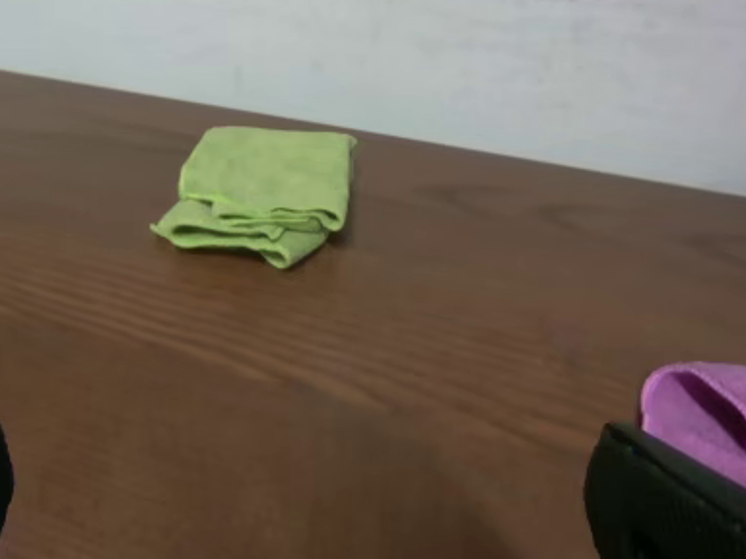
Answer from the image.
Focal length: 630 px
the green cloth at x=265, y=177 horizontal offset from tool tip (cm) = left: 2.2
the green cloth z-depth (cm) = 45.1
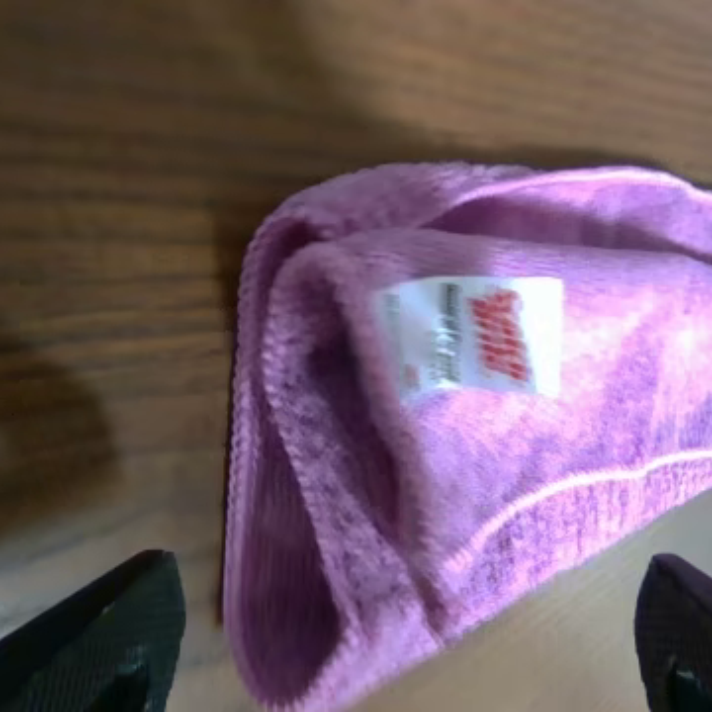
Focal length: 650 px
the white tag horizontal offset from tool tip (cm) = right: 1.2
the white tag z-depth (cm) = 11.1
